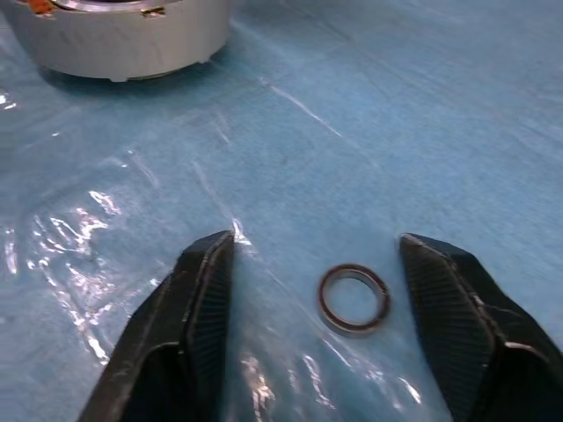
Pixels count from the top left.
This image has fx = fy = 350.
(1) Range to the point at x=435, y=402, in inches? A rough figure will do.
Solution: 3 inches
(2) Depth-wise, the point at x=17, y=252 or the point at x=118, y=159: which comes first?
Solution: The point at x=17, y=252
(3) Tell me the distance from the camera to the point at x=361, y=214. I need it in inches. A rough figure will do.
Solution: 5 inches
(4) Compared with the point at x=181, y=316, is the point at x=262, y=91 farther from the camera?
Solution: Yes
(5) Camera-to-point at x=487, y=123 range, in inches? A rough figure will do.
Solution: 6 inches
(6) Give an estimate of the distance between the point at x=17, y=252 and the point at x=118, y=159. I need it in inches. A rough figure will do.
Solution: 2 inches
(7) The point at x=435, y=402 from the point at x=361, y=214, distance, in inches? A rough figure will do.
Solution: 2 inches
